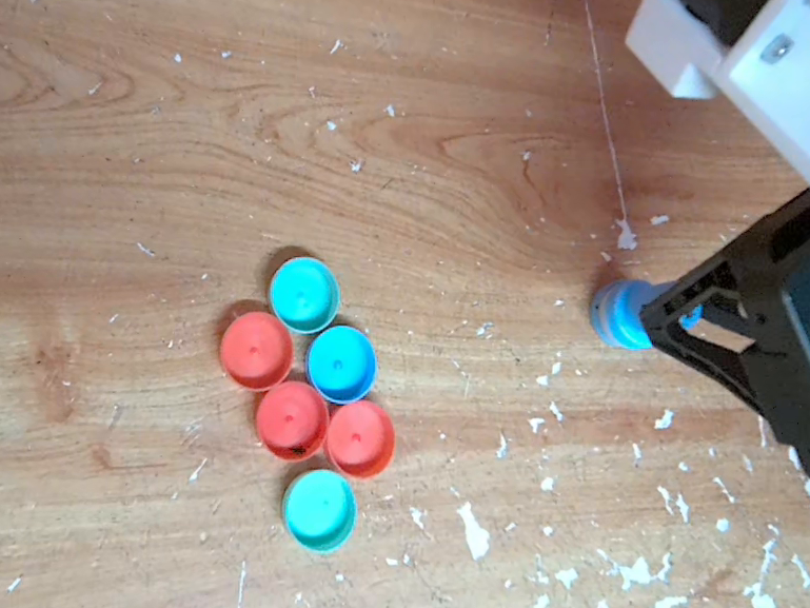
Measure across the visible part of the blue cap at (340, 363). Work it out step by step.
Real span ≈ 2.7 cm
Edge pixels: (315, 338), (369, 391)
Span in pixels = sqrt((369 - 315)^2 + (391 - 338)^2) = 76 px
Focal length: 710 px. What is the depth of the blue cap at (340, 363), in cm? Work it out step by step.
Distance from the camera = focal length * real span / span in pixels = 710 * 2.7 / 76 = 25.2 cm
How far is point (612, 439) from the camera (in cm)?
29.8
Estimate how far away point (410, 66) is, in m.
0.30
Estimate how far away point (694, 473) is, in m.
0.31
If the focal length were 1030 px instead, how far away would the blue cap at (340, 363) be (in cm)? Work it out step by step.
Distance from the camera = focal length * real span / span in pixels = 1030 * 2.7 / 76 = 36.6 cm
